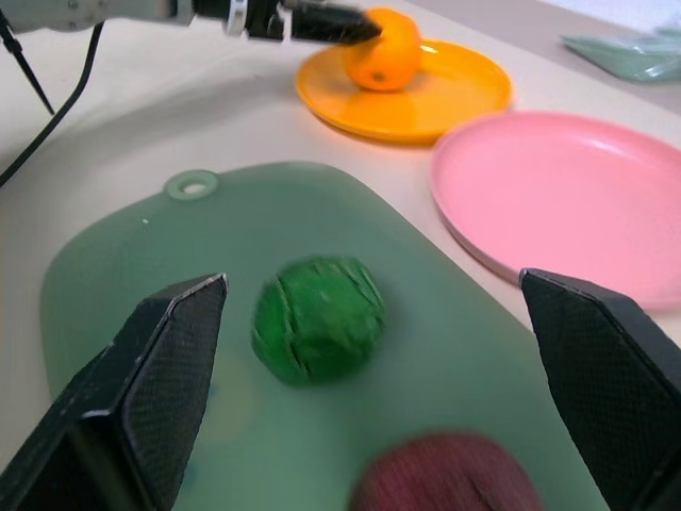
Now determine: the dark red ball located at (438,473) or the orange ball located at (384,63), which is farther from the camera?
orange ball

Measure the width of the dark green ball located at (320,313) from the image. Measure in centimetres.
5.5

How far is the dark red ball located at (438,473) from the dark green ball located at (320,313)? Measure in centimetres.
7.3

